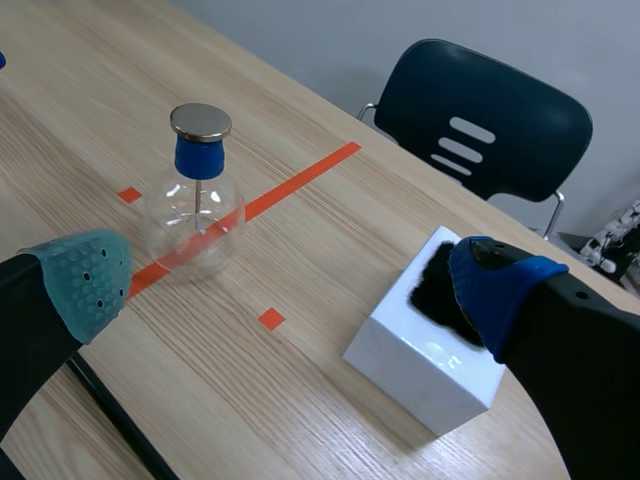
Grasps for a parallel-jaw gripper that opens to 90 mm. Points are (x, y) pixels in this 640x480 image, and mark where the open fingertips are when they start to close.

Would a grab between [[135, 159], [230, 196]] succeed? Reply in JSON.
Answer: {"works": false, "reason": "slips"}

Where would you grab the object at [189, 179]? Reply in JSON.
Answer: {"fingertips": [[156, 157], [242, 164]]}

